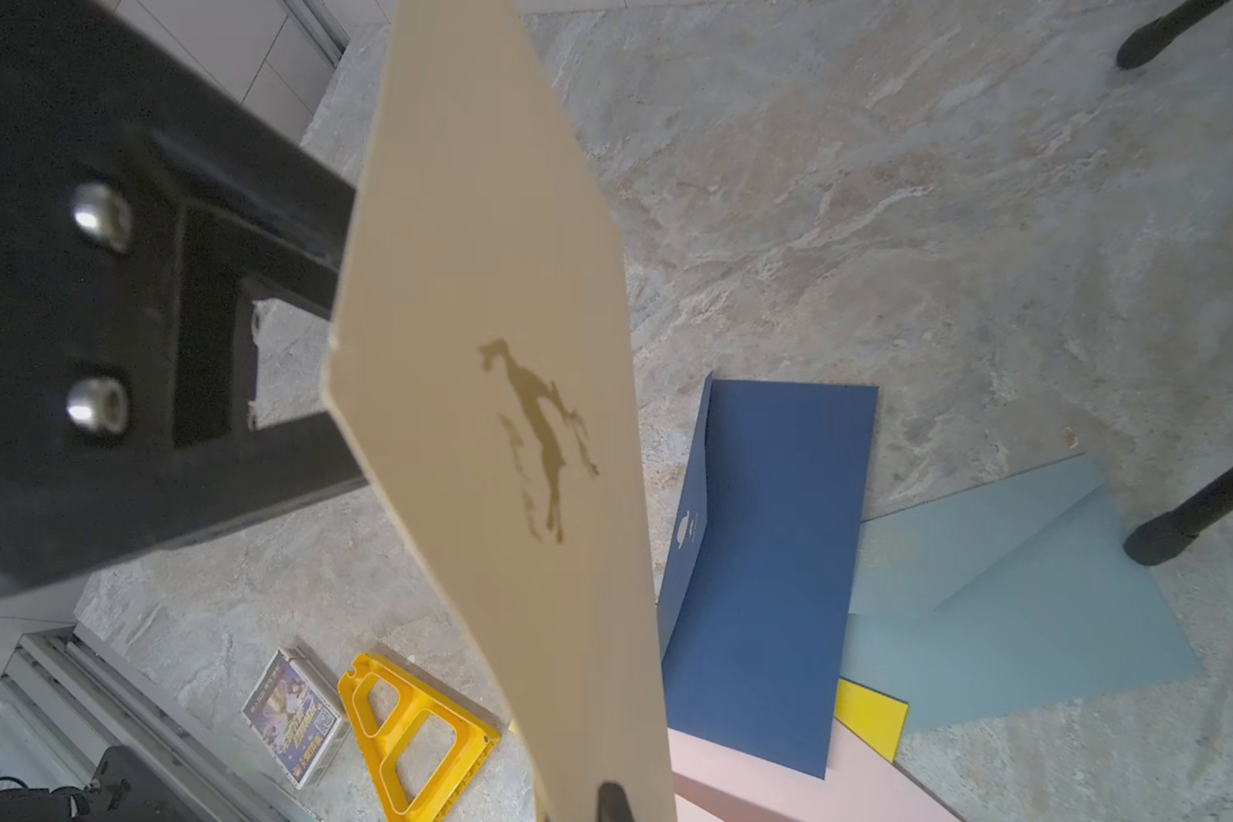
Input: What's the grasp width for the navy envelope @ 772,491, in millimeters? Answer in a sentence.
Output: For the navy envelope @ 772,491, the width is 113 millimeters.
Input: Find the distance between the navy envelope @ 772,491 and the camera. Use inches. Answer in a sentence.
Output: Along the camera's viewing axis, the navy envelope @ 772,491 is 14.5 inches out.
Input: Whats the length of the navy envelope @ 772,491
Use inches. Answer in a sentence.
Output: Measured end to end, the navy envelope @ 772,491 is approximately 8.7 inches.
